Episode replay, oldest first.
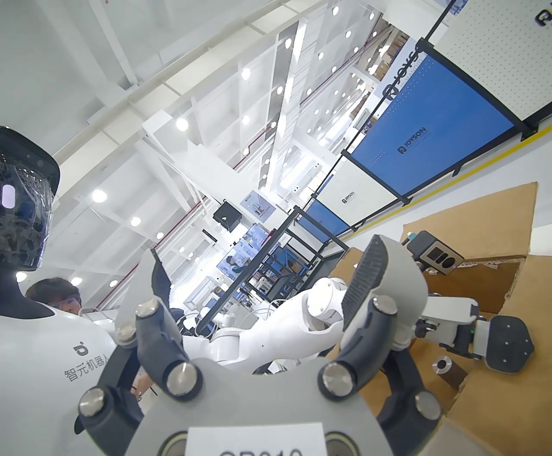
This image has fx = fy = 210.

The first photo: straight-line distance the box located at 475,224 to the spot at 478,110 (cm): 226
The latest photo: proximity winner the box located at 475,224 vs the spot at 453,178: box located at 475,224
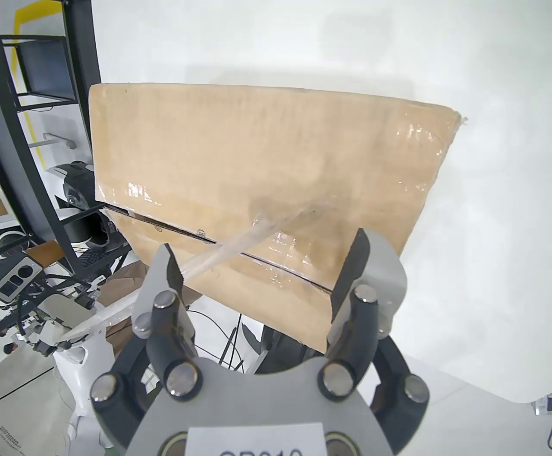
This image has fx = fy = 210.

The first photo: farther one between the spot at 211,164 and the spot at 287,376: spot at 211,164
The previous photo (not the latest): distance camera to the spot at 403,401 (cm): 6
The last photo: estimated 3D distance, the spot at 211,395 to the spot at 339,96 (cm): 15
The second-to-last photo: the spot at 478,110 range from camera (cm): 169
